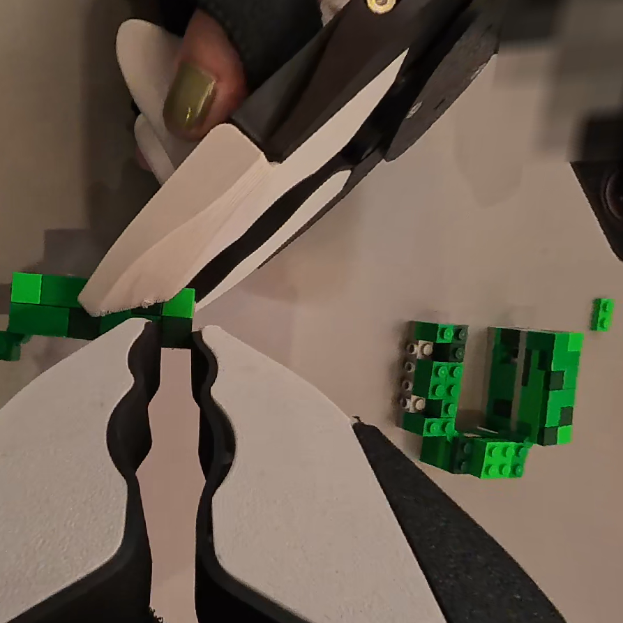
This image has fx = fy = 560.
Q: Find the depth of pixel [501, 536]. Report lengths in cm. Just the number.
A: 30.7
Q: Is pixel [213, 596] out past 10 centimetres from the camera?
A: no
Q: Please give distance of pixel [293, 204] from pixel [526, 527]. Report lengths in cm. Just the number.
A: 23.4
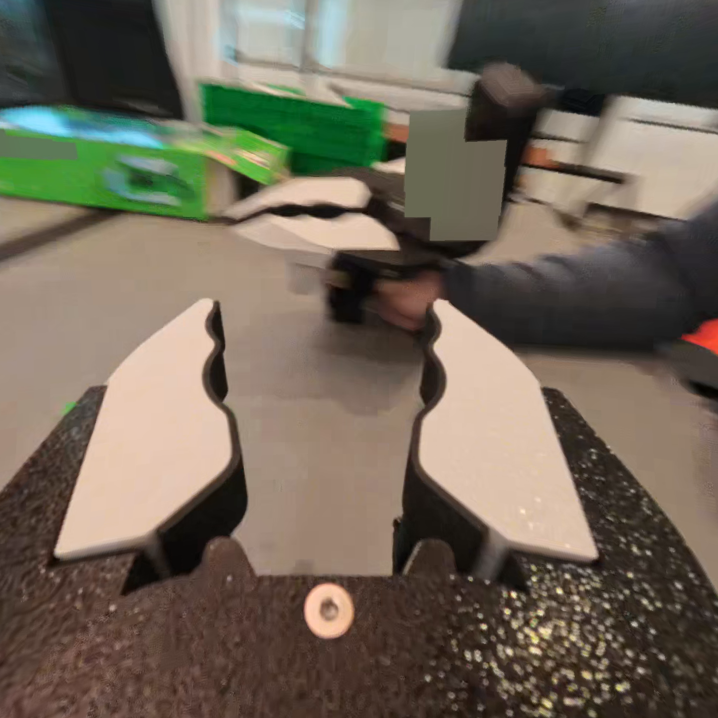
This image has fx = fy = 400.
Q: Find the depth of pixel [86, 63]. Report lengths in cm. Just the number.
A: 100.0
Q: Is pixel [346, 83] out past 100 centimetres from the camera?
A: yes
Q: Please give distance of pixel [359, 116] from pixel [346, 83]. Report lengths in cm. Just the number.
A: 384.7
